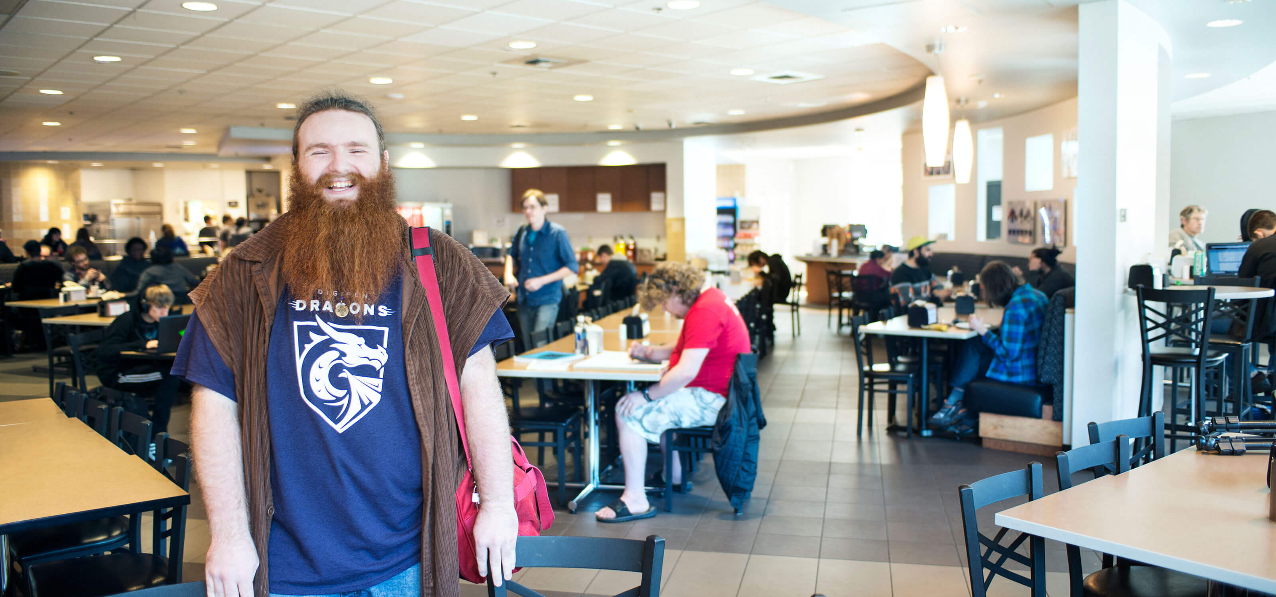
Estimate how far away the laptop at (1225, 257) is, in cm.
676.2
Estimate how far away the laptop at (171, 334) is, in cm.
529.3
